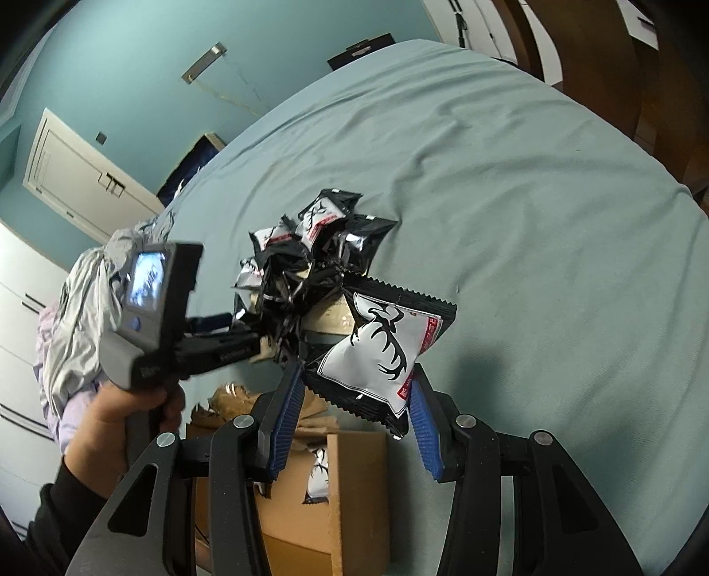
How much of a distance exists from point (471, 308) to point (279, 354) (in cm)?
18.4

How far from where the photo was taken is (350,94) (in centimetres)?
48.7

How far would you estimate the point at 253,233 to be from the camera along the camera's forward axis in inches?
13.96

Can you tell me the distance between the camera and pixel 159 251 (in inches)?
6.84

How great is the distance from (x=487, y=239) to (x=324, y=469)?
0.233 meters

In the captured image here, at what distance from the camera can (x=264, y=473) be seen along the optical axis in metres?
0.058

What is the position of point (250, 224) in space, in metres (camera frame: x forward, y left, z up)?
(0.427, 0.176, 0.129)

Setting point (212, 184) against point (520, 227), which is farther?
point (212, 184)

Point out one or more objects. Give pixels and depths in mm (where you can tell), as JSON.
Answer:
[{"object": "wooden chair", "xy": [597, 66]}, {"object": "white antler-printed packet", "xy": [380, 349], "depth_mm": 111}, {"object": "open cardboard box", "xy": [354, 478], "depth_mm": 144}]

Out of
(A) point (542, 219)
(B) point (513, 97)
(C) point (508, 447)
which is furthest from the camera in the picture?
(B) point (513, 97)

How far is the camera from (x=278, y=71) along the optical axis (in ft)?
3.908

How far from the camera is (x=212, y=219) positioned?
541 millimetres

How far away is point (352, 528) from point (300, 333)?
6.87 inches

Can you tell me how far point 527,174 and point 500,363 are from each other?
0.191m

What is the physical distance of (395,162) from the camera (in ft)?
1.024

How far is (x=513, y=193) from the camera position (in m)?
0.216

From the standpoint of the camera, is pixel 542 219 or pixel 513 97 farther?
pixel 513 97

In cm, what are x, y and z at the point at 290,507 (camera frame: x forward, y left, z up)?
(20.7, 6.3, -20.2)
